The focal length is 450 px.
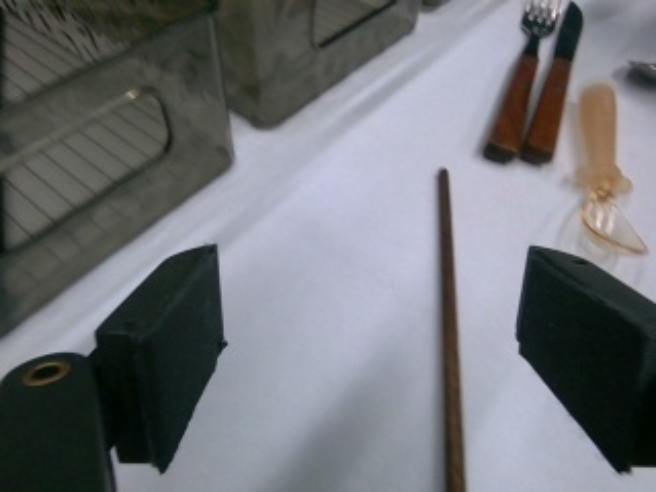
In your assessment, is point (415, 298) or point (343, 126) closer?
point (415, 298)

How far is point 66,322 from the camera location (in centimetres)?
16.9

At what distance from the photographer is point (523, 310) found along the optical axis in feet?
0.32

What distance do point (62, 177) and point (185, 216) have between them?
0.06m

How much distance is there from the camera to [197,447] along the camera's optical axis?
0.482 feet

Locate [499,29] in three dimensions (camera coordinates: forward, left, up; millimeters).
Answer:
(311, -121, 153)

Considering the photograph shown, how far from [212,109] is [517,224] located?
147mm

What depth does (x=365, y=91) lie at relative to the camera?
0.26m

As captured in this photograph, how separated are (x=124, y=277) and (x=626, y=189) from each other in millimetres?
238

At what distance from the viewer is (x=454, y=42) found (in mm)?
298

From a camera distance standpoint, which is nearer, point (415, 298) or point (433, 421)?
point (433, 421)

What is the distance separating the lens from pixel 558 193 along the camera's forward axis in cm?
22.2

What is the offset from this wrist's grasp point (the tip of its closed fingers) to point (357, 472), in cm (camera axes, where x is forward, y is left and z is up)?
(3.2, 0.1, -6.7)

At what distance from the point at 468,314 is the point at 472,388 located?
0.03 m

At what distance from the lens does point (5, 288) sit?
5.97 inches

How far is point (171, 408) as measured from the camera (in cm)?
7.3

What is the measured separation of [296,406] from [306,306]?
0.130 feet

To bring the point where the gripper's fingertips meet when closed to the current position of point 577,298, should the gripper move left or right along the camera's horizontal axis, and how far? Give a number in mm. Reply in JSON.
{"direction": "right", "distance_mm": 35}

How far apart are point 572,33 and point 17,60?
353 mm

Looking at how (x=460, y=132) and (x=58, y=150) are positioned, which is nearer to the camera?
(x=58, y=150)

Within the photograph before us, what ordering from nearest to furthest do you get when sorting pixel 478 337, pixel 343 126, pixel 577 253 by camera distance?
pixel 478 337
pixel 577 253
pixel 343 126

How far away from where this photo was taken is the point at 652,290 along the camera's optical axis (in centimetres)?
19.3

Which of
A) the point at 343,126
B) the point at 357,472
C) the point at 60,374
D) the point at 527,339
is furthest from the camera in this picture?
the point at 343,126

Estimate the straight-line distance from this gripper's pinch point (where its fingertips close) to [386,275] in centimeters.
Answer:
7.7

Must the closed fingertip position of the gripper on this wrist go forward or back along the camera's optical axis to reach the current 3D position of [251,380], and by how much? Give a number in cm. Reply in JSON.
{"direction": "forward", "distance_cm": 4.7}

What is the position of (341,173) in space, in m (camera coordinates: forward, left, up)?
(0.222, -0.007, 0.036)

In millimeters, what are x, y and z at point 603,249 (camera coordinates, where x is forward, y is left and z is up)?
(204, -128, -1)
